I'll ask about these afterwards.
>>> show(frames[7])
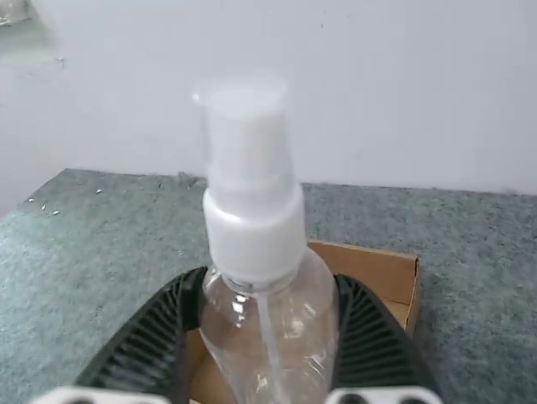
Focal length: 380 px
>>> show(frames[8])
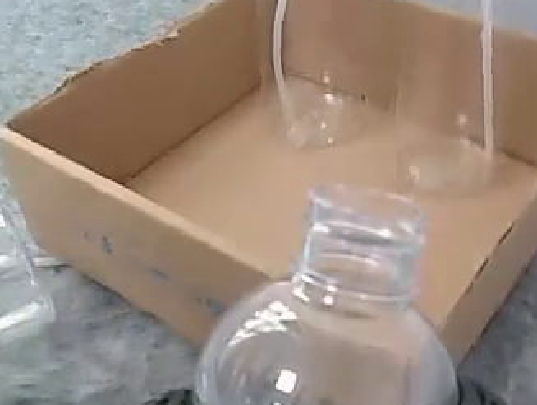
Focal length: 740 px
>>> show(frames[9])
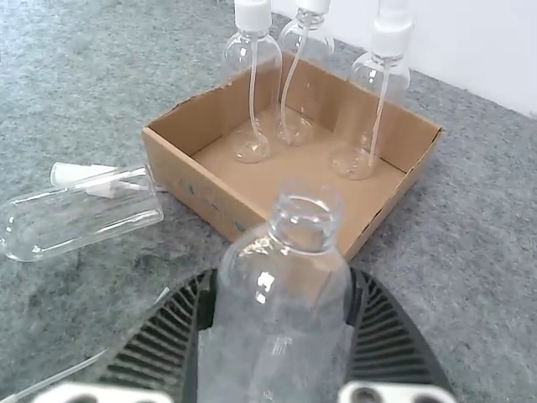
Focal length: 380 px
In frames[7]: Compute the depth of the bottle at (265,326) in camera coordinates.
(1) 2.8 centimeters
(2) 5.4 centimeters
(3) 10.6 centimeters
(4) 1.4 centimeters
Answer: 3
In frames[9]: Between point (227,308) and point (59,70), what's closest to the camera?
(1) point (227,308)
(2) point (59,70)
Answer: 1
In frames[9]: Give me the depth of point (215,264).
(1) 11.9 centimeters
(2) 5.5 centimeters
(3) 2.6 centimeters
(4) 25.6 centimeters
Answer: 4
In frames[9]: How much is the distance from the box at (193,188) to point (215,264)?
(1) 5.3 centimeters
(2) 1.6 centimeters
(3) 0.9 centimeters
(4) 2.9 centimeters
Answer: 1
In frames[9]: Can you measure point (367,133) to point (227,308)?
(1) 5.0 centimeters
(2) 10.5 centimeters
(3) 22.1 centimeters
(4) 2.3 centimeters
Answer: 3
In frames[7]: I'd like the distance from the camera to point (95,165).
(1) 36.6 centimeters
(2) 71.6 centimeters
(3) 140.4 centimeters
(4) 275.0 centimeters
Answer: 2
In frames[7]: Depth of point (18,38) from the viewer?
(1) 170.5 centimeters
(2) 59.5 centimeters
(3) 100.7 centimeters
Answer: 2
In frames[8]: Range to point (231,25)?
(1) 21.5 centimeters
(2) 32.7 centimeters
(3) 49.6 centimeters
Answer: 2
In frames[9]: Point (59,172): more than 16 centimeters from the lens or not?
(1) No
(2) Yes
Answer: 2
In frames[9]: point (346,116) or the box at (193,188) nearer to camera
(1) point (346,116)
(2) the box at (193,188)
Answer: 2
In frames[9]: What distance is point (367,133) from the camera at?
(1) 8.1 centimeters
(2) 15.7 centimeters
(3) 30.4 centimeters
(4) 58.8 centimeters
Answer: 3
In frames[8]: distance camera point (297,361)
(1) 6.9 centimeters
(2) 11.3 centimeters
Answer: 2
